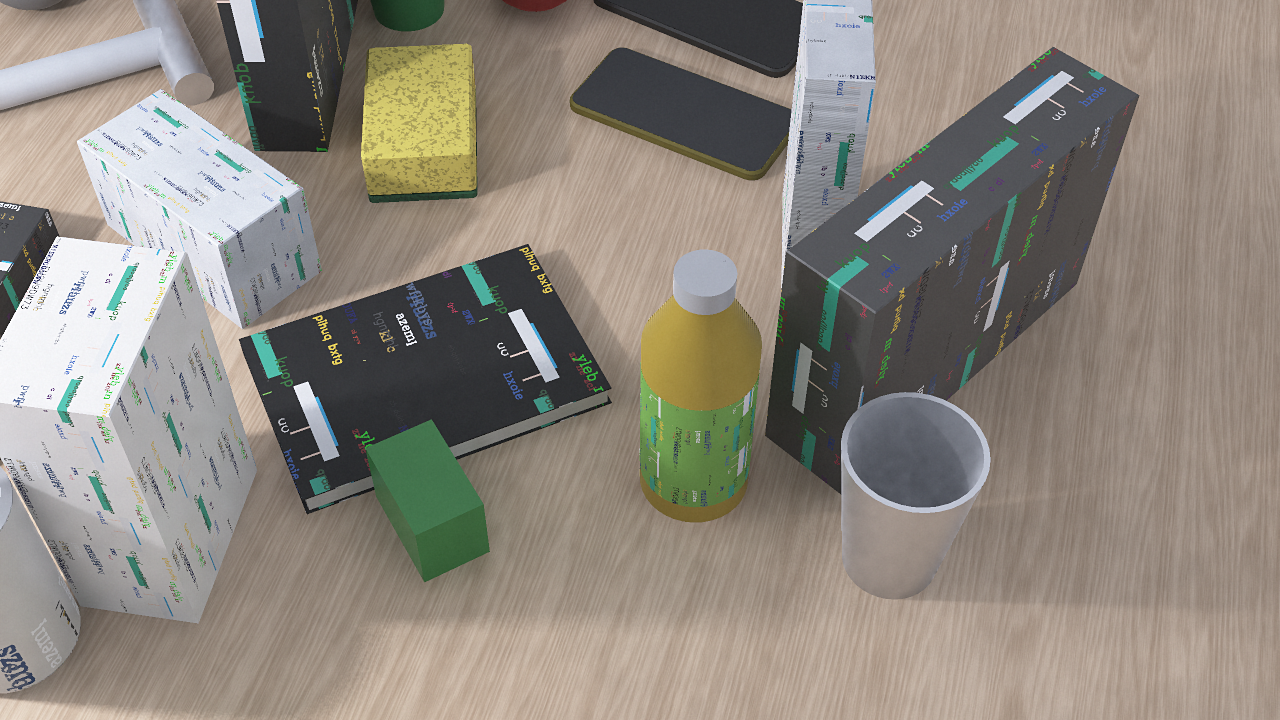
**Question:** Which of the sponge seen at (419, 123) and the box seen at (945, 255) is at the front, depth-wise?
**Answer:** the box

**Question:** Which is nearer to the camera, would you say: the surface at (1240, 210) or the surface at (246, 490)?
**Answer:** the surface at (246, 490)

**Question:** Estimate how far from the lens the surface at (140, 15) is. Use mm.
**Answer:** 1085 mm

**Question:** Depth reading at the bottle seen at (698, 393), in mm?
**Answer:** 752 mm

